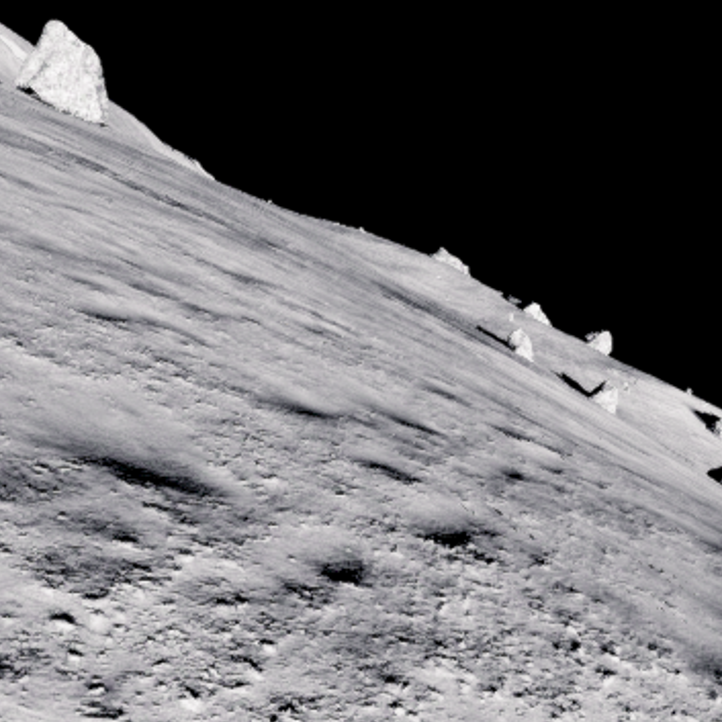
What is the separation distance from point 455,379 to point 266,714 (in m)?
9.36

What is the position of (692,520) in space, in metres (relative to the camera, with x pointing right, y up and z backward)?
(4.70, -2.33, -9.54)

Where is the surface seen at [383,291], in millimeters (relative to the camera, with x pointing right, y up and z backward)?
(643, 2104, -21339)

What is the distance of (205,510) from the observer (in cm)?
396

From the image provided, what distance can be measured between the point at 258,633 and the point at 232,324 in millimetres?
5893

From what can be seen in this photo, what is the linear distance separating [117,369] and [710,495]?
14.0 m

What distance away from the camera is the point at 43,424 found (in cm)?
416

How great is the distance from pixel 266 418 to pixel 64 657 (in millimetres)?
3487

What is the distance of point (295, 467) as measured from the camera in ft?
16.8

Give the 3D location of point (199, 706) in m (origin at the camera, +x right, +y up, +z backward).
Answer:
(-0.67, -1.44, -2.53)

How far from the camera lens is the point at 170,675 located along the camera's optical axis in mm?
2618

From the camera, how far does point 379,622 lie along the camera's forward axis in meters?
3.59

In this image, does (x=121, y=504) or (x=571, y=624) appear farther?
(x=571, y=624)

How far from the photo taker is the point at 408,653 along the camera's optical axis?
135 inches

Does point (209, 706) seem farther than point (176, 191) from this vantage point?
No

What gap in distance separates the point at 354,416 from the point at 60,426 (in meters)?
3.53

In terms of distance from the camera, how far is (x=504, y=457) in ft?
27.2

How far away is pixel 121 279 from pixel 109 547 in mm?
5746

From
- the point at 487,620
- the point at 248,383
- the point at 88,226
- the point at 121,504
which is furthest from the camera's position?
the point at 88,226

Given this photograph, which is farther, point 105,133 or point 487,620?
point 105,133

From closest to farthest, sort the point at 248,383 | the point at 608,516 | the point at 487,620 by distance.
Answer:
the point at 487,620 < the point at 248,383 < the point at 608,516

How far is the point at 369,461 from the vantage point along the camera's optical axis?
5935 mm

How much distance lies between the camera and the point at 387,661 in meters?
3.30
